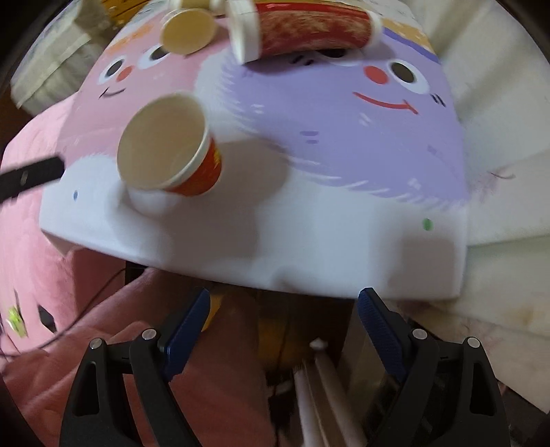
Q1. How far back from the lens is the surface at (197,197) in cm?
A1. 18.4 cm.

Q2. How far back from the lens is the surface at (189,152) in cm?
A2. 18.0 cm.

Q3. How far back from the lens is the surface at (415,129) in cm?
A3. 18.8 cm.

Q4. How far back from the lens is the surface at (129,358) in cm?
A4. 5.5 cm.

Q5. How far back from the lens is the surface at (167,165) in cm?
A5. 17.0 cm.

Q6. How far back from the lens is the surface at (255,254) in cm?
A6. 18.5 cm.

